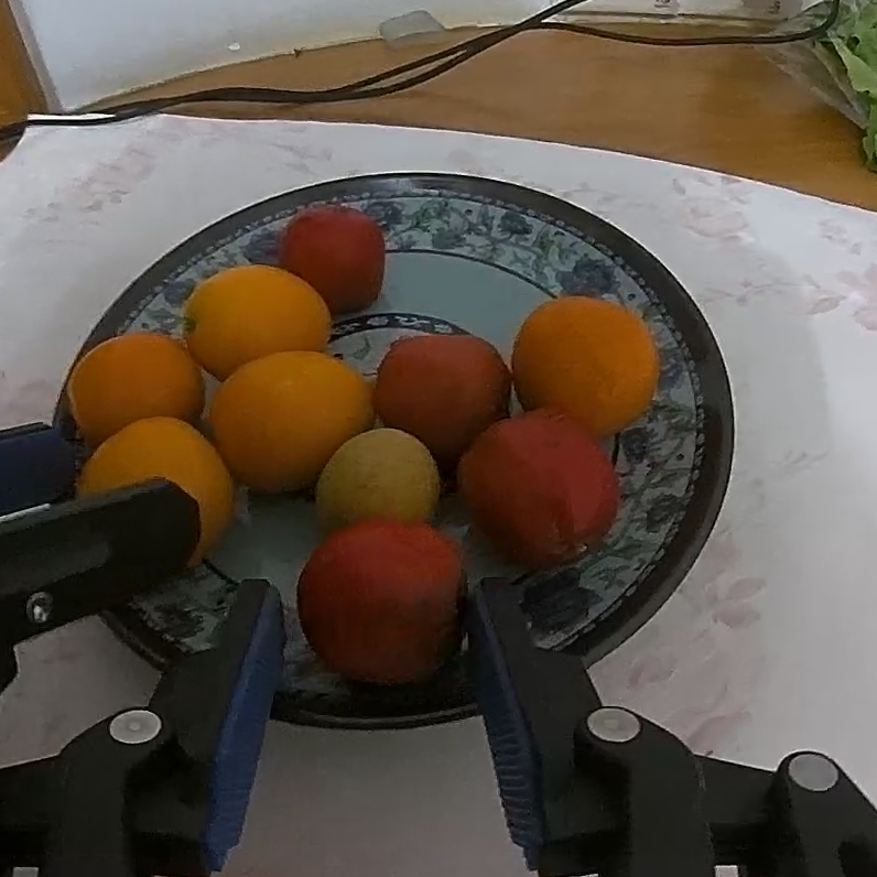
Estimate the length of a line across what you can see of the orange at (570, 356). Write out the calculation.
Physical size ≈ 3.3 cm
Edge pixels: (518, 335), (654, 389)
Size in pixels = √((654 − 518)² + (389 − 335)²) = 146 px
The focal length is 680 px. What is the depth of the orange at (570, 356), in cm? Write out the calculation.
Distance from the camera = focal length × physical size ÷ size in pixels = 680 × 3.3 ÷ 146 = 15.4 cm
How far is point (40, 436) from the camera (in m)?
0.14
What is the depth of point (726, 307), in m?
0.19
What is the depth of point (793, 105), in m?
0.28
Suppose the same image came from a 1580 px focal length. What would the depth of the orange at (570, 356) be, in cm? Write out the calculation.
Distance from the camera = focal length × physical size ÷ size in pixels = 1580 × 3.3 ÷ 146 = 35.7 cm
